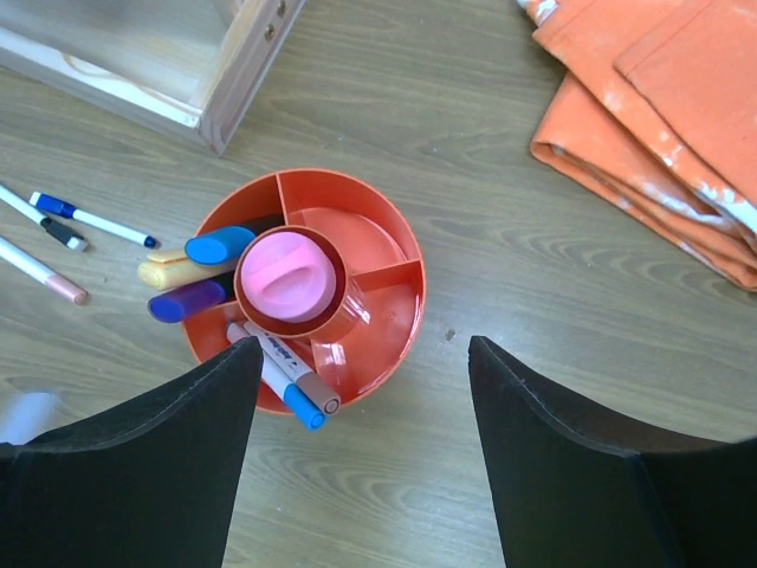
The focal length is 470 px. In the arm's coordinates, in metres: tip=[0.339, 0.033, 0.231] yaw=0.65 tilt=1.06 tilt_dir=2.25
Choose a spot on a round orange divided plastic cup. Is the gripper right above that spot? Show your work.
Round orange divided plastic cup: at (385, 310)
Where the gripper would land: (384, 363)
Error right in the image ≈ 0.000 m
Error up in the image ≈ 0.039 m
Image right, in the arm's axes = (cos(yaw), sin(yaw)) = (cos(0.65), sin(0.65)) = (0.796, 0.605)
Image up, in the arm's axes = (-sin(yaw), cos(yaw)) = (-0.605, 0.796)
Move = error right × image right + error up × image up = 0.000 × (0.796, 0.605) + 0.039 × (-0.605, 0.796) = (-0.024, 0.031) m
Target = tip + move = (0.339, 0.033) + (-0.024, 0.031) = (0.315, 0.064) m
Distance to move = √((-0.024)² + 0.031²) = 0.039 m
Lined up (within 0.02 m)? 0.039 ≥ 0.02, so no
